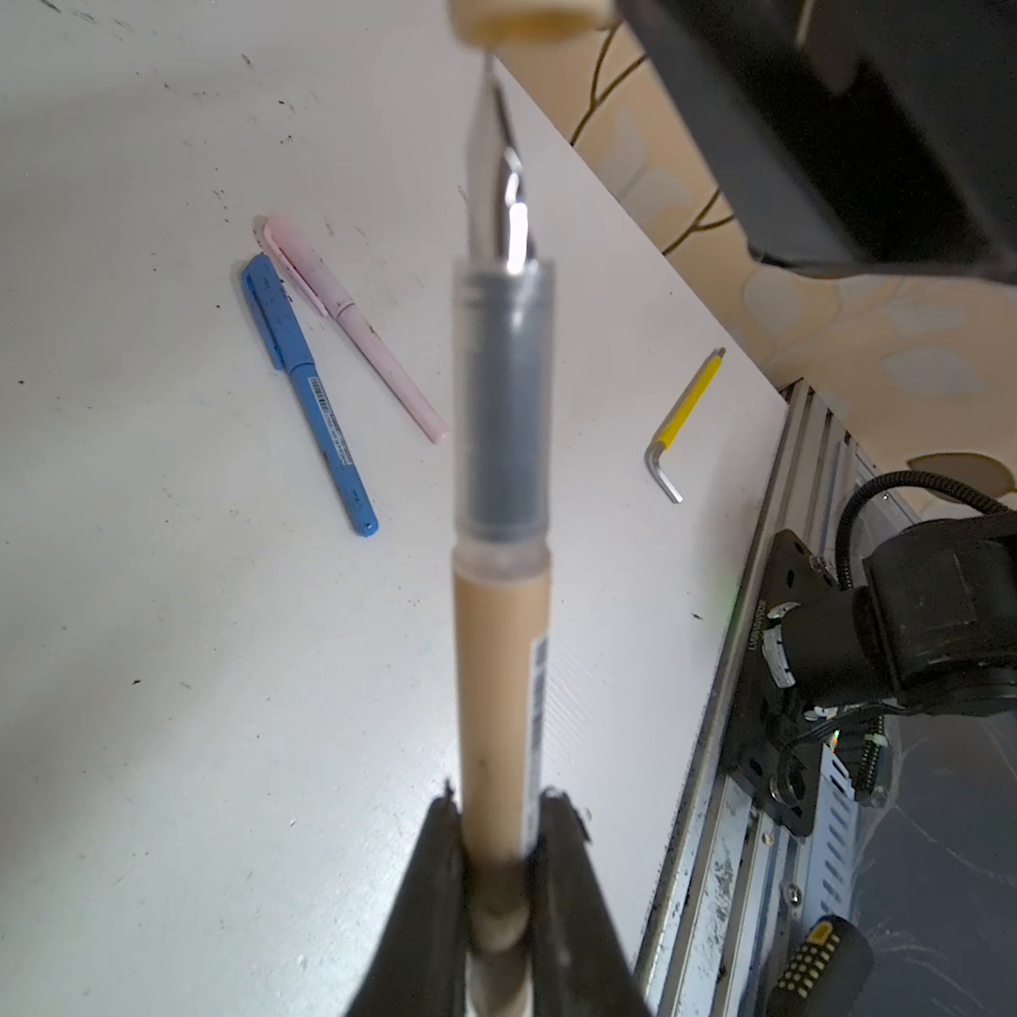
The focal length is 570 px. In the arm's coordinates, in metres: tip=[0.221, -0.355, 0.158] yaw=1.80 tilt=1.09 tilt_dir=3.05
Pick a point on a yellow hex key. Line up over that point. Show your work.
Yellow hex key: pixel (676, 421)
Spot straight below the gripper: (283, 852)
Gap right in the picture ≈ 0.232 m
Gap up in the picture ≈ 0.260 m
Picture right, in the arm's axes = (cos(yaw), sin(yaw)) = (cos(1.80), sin(1.80)) = (-0.227, 0.974)
Picture up, in the arm's axes = (-sin(yaw), cos(yaw)) = (-0.974, -0.227)
Move = gap right × picture right + gap up × picture up = 0.232 × (-0.227, 0.974) + 0.260 × (-0.974, -0.227) = (-0.306, 0.167) m
Goal = tip + move = (0.221, -0.355) + (-0.306, 0.167) = (-0.085, -0.188) m
Length of the move = √((-0.306)² + 0.167²) = 0.349 m
Lined up already (within 0.02 m)? 0.349 ≥ 0.02, so no
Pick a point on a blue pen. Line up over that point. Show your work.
Blue pen: pixel (308, 395)
Spot straight below the gripper: (283, 852)
Gap right in the picture ≈ -0.024 m (as if seen from straight overhead; perspective puts the point's pixel right of the landing spot)
Gap up in the picture ≈ 0.171 m
Picture right, in the arm's axes = (cos(yaw), sin(yaw)) = (cos(1.80), sin(1.80)) = (-0.227, 0.974)
Picture up, in the arm's axes = (-sin(yaw), cos(yaw)) = (-0.974, -0.227)
Move = gap right × picture right + gap up × picture up = -0.024 × (-0.227, 0.974) + 0.171 × (-0.974, -0.227) = (-0.161, -0.062) m
Goal = tip + move = (0.221, -0.355) + (-0.161, -0.062) = (0.060, -0.417) m
Length of the move = √((-0.161)² + (-0.062)²) = 0.173 m
Lined up already (within 0.02 m)? 0.173 ≥ 0.02, so no
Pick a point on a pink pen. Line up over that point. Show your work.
Pink pen: pixel (355, 324)
Spot straight below the gripper: (283, 852)
Gap right in the picture ≈ -0.009 m (as if seen from straight overhead; perspective puts the point's pixel right of the landing spot)
Gap up in the picture ≈ 0.221 m
Picture right, in the arm's axes = (cos(yaw), sin(yaw)) = (cos(1.80), sin(1.80)) = (-0.227, 0.974)
Picture up, in the arm's axes = (-sin(yaw), cos(yaw)) = (-0.974, -0.227)
Move = gap right × picture right + gap up × picture up = -0.009 × (-0.227, 0.974) + 0.221 × (-0.974, -0.227) = (-0.213, -0.059) m
Goal = tip + move = (0.221, -0.355) + (-0.213, -0.059) = (0.008, -0.414) m
Length of the move = √((-0.213)² + (-0.059)²) = 0.221 m
Lined up already (within 0.02 m)? 0.221 ≥ 0.02, so no
